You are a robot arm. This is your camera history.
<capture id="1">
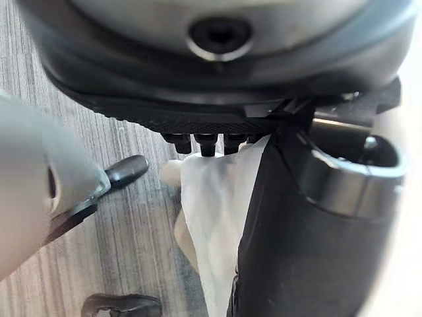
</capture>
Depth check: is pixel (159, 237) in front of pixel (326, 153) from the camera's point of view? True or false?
False.

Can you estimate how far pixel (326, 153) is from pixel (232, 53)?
I'd say 3.3 centimeters.

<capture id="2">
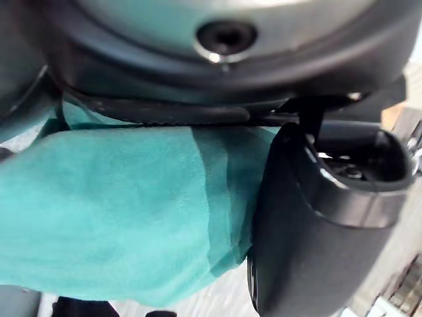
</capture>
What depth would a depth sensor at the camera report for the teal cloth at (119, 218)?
It's 7.2 centimeters away.

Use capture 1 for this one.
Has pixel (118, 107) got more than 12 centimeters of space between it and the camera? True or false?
False.

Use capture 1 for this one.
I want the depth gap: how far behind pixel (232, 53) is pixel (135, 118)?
Around 2.7 centimeters, I think.

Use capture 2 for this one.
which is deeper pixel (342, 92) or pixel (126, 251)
My answer is pixel (126, 251).

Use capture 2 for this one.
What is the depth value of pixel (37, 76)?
Around 6.0 centimeters.

